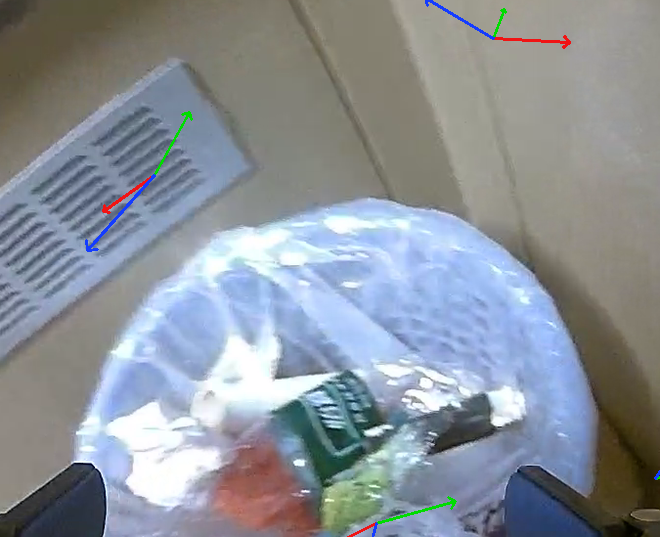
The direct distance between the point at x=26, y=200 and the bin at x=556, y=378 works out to 25.1 centimeters.
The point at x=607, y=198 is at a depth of 27.1 centimeters.
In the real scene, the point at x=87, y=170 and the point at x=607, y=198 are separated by 23.2 centimeters, point to point.
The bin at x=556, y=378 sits 28.6 centimeters from the camera.
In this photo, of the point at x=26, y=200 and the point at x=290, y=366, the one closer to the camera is the point at x=26, y=200.
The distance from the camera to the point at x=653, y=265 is 26.4 centimeters.
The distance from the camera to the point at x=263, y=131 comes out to 37.1 centimeters.
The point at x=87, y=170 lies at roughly 33.4 centimeters from the camera.
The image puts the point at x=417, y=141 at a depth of 42.6 centimeters.
